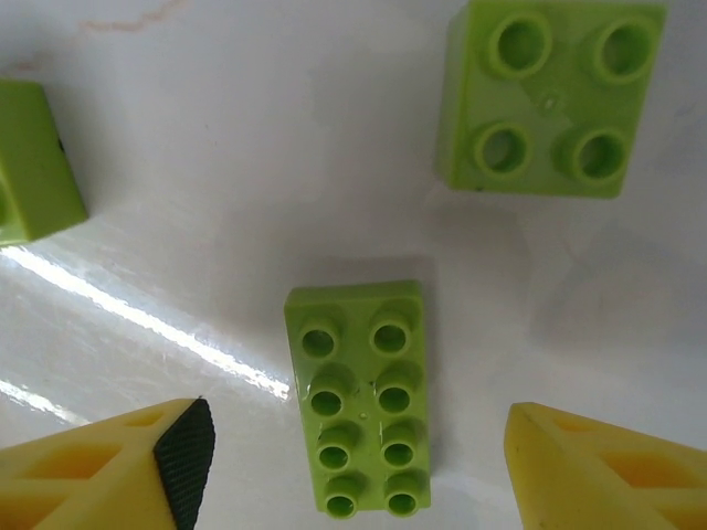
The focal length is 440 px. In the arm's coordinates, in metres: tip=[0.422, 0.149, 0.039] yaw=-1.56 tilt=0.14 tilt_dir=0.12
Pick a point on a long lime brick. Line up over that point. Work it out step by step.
Long lime brick: at (359, 396)
Where the gripper would land: (358, 388)
Offset right in the image: about 0.001 m
Offset up in the image: about -0.003 m
Image right, in the arm's axes = (cos(yaw), sin(yaw)) = (cos(-1.56), sin(-1.56)) = (0.011, -1.000)
Image up, in the arm's axes = (-sin(yaw), cos(yaw)) = (1.000, 0.011)
Move = offset right * image right + offset up * image up = 0.001 * (0.011, -1.000) + (-0.003) * (1.000, 0.011) = (-0.003, -0.001) m
Goal = tip + move = (0.422, 0.149) + (-0.003, -0.001) = (0.419, 0.148) m
Distance to move = sqrt((-0.003)^2 + (-0.001)^2) = 0.003 m
Lined up already (within 0.02 m)? 0.003 < 0.02, so yes
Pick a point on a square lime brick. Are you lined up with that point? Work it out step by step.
Square lime brick: at (549, 99)
Where the gripper would land: (358, 388)
Offset right in the image: about 0.033 m
Offset up in the image: about 0.066 m
Image right, in the arm's axes = (cos(yaw), sin(yaw)) = (cos(-1.56), sin(-1.56)) = (0.011, -1.000)
Image up, in the arm's axes = (-sin(yaw), cos(yaw)) = (1.000, 0.011)
Move = offset right * image right + offset up * image up = 0.033 * (0.011, -1.000) + 0.066 * (1.000, 0.011) = (0.066, -0.032) m
Goal = tip + move = (0.422, 0.149) + (0.066, -0.032) = (0.488, 0.117) m
Distance to move = sqrt(0.066^2 + (-0.032)^2) = 0.073 m
Lined up (within 0.02 m)? 0.073 >= 0.02, so no
